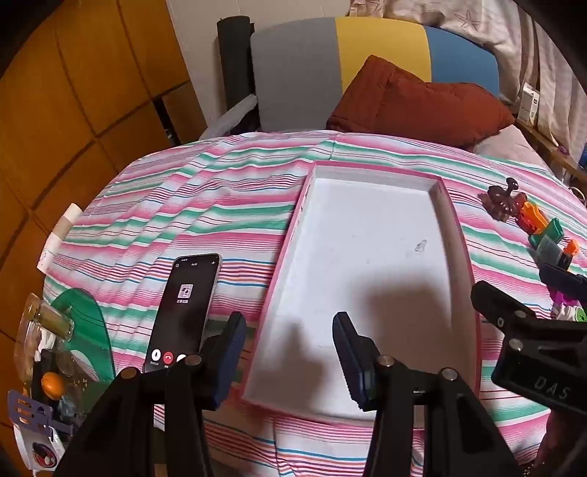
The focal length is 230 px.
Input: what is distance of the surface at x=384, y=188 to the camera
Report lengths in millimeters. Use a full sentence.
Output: Seen from the camera, the surface at x=384, y=188 lies at a depth of 280 mm.
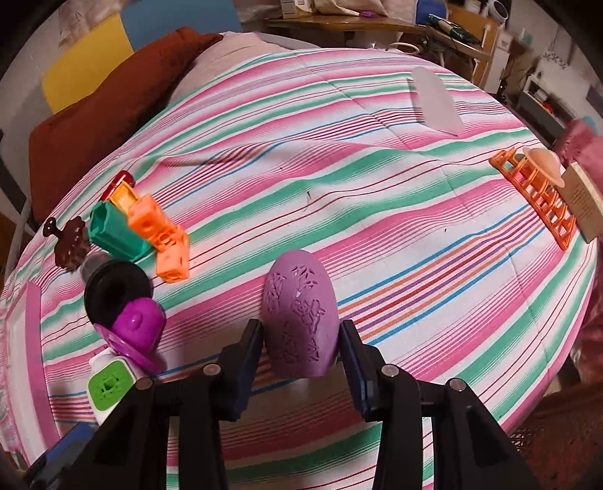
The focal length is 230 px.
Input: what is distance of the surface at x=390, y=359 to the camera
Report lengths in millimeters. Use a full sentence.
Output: Seen from the camera, the surface at x=390, y=359 lies at a depth of 116 mm.
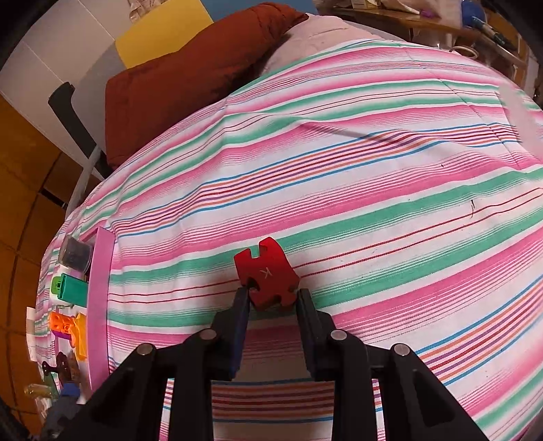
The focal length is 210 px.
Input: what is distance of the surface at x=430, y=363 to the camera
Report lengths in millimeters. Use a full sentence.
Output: Seen from the camera, the surface at x=430, y=363 lies at a depth of 78 mm.
